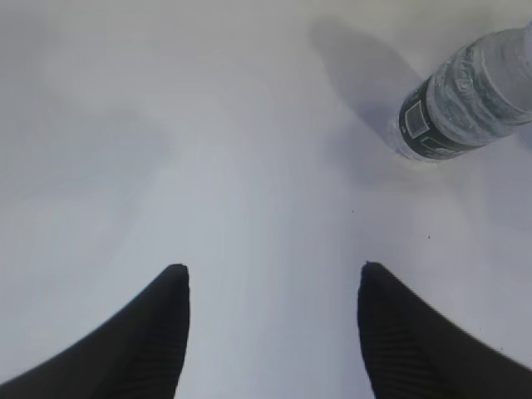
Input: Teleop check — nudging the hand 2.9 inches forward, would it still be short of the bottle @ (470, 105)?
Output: Yes.
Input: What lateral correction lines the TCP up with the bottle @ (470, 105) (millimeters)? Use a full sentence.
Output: Relative to the jaws, the side-to-side position of the bottle @ (470, 105) is 111 millimeters right.
